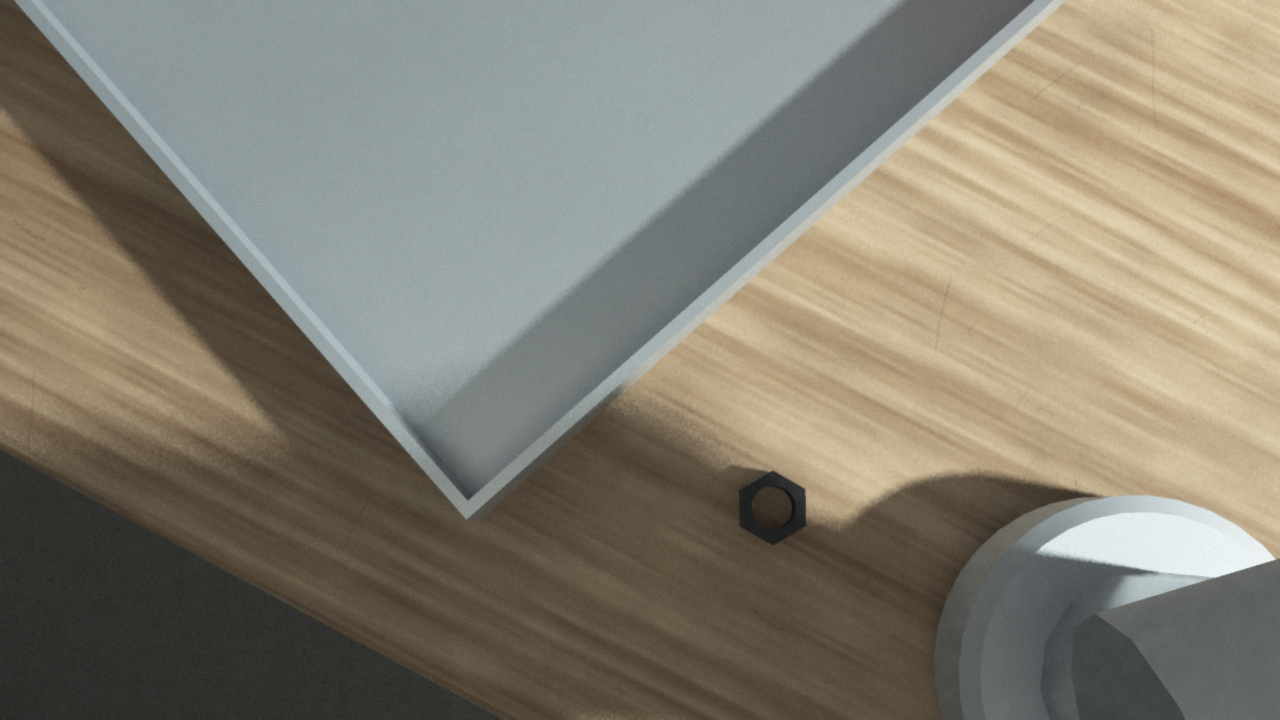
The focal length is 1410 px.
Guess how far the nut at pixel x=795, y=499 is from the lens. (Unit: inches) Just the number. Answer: 13.9
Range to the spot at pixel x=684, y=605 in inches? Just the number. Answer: 14.1
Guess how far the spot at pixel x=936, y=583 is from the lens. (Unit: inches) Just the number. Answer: 14.1
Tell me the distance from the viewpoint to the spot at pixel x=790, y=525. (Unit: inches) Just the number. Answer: 13.8
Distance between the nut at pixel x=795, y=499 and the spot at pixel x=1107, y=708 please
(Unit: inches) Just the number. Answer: 4.9
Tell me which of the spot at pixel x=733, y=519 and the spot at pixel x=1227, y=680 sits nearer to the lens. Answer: spot at pixel x=1227, y=680
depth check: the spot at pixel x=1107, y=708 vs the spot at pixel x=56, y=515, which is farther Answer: spot at pixel x=56, y=515
